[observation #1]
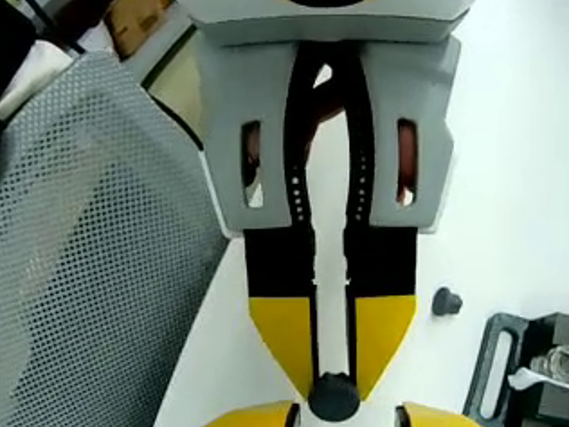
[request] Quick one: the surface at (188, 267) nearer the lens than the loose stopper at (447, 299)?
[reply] No.
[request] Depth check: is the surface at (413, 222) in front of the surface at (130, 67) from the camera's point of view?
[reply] Yes.
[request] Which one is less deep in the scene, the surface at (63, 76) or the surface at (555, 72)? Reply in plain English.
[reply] The surface at (63, 76), I think.
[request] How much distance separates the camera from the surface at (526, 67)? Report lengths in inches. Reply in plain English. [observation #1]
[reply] Roughly 12.2 in from the viewpoint.
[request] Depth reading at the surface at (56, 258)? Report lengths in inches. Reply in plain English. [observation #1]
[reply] It's about 8.2 in away.
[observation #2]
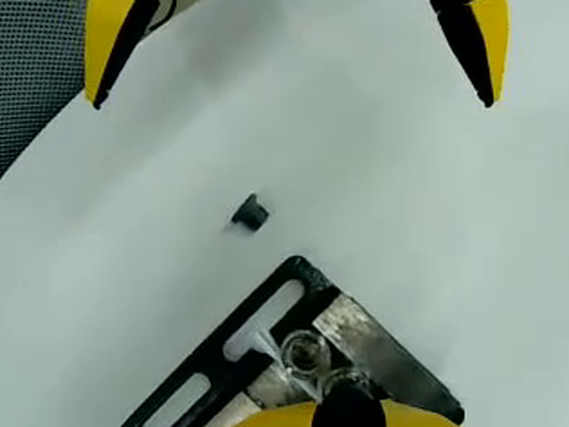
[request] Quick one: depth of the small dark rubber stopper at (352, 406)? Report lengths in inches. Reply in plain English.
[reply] About 4.5 in from the camera.
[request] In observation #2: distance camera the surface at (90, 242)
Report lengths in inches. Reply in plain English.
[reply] I'd estimate 8.1 in.
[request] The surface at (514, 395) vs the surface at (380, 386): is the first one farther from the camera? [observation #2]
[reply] Yes.
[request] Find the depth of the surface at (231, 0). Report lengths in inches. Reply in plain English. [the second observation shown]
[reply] 9.6 in.
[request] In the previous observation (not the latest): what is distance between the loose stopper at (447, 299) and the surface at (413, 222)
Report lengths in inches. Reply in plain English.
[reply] My estimate is 4.9 in.
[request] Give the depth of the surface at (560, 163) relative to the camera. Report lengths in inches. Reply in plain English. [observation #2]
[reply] Maybe 8.6 in.
